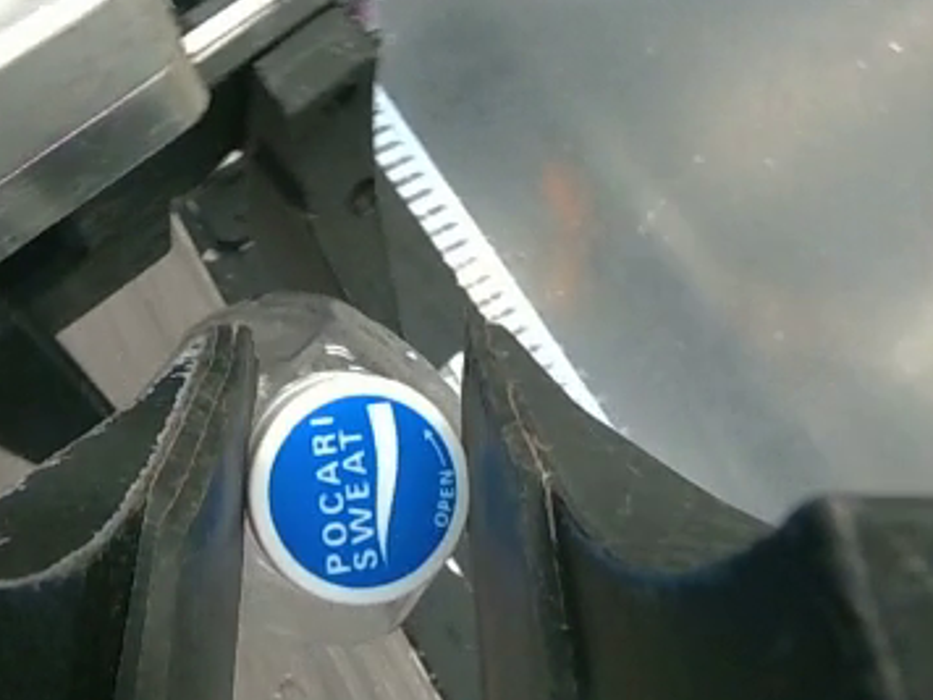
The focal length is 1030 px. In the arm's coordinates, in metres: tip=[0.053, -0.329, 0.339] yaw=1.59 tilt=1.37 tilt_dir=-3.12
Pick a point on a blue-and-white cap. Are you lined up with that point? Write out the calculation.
Blue-and-white cap: at (360, 465)
Going straight down, the gripper lands at: (382, 624)
Offset right in the picture ≈ 0.001 m
Offset up in the picture ≈ -0.027 m, ignoring height (the point only appears above the landing spot because of the viewpoint)
Picture right, in the arm's axes = (cos(yaw), sin(yaw)) = (cos(1.59), sin(1.59)) = (-0.019, 1.000)
Picture up, in the arm's axes = (-sin(yaw), cos(yaw)) = (-1.000, -0.019)
Move = offset right × picture right + offset up × picture up = 0.001 × (-0.019, 1.000) + (-0.027) × (-1.000, -0.019) = (0.027, 0.002) m
New position = tip + move = (0.053, -0.329) + (0.027, 0.002) = (0.080, -0.327) m
Length of the move = √(0.027² + 0.002²) = 0.027 m
Lined up (within 0.02 m)? 0.027 ≥ 0.02, so no
